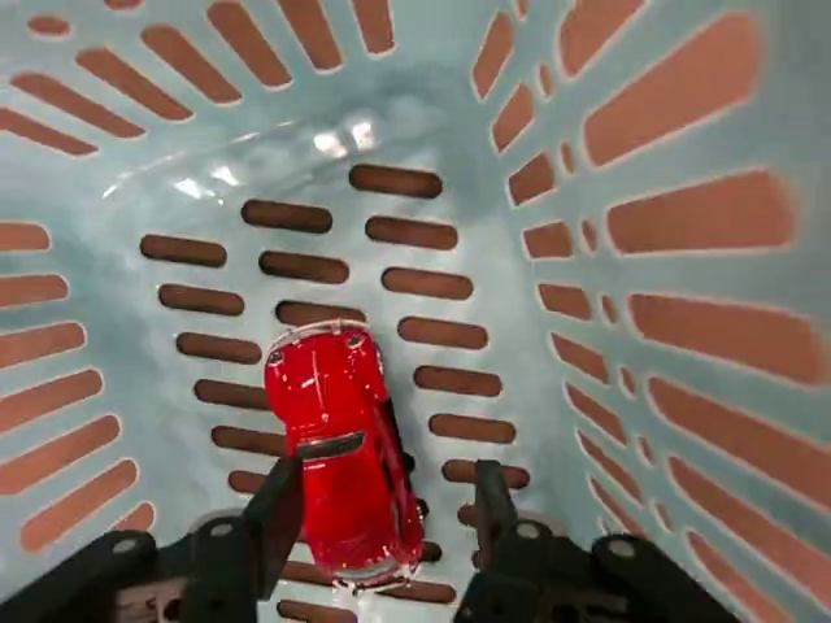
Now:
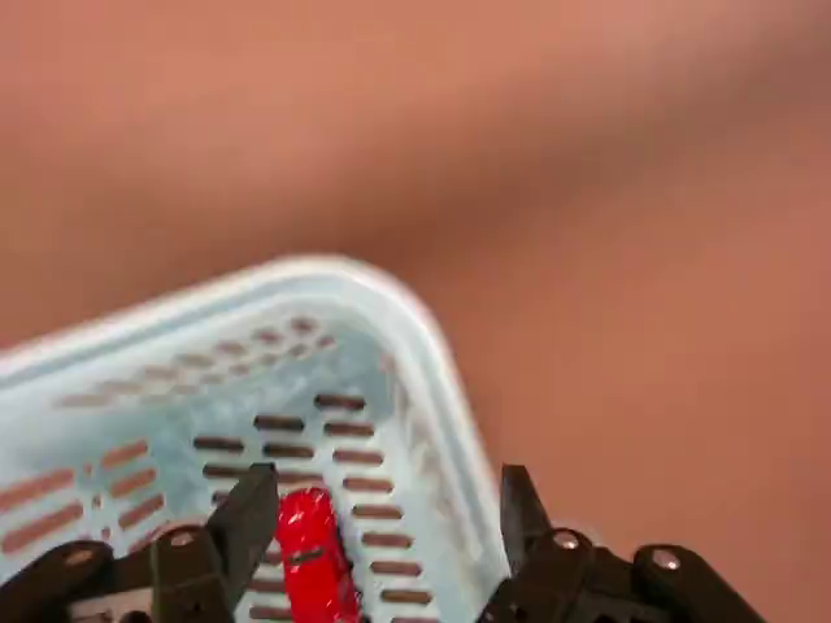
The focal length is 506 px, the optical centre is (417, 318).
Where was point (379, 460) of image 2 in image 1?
[464, 291]
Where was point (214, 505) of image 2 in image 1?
[181, 354]
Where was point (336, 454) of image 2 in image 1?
[387, 279]
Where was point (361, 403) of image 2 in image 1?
[435, 185]
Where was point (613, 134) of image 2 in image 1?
out of view
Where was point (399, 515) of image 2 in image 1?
[494, 389]
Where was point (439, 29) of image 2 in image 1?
out of view
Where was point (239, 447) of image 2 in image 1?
[218, 257]
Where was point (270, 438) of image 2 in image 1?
[271, 242]
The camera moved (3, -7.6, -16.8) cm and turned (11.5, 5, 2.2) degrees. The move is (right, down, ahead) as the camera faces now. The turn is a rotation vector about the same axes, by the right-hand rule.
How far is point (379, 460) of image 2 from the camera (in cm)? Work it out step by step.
Same point in image 1: (464, 291)
Lens distortion: small
Corrected for the turn = (464, 291) rotated by (-11.5, -5, -2.2) degrees = (421, 392)
Parallax in y = 392 - 460 = -68 px
Pixels from centre = 392 - 318 = 74 px
Depth = (focal length × move down - pixels from centre × move ahead) / parallax = (506 × (-7.6) - 74 × (-16.8)) / (-68) = (-3845.6 - (-1243.2)) / (-68) = -2602.4 / (-68) = 38.3 cm
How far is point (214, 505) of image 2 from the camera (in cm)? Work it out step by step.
Same point in image 1: (181, 354)
Lens distortion: small
Corrected for the turn = (181, 354) rotated by (-11.5, -5, -2.2) degrees = (118, 474)
Parallax in x = 118 - 214 = -96 px
Pixels from centre = 118 - 417 = -299 px
Depth = (focal length × move right - pixels from centre × move ahead) / parallax = (506 × 3 - (-299) × (-16.8)) / (-96) = (1518 - 5023.2) / (-96) = -3505.2 / (-96) = 36.5 cm
